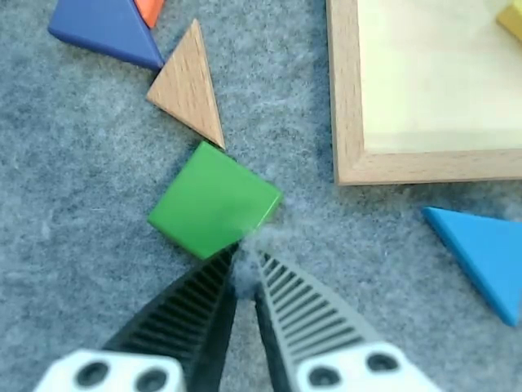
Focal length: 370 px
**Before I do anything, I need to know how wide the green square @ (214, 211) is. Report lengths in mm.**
33 mm

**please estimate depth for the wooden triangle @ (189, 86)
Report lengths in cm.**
13.4 cm

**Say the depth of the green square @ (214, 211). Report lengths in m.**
0.129 m

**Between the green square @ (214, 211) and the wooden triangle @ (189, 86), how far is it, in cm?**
4.7 cm

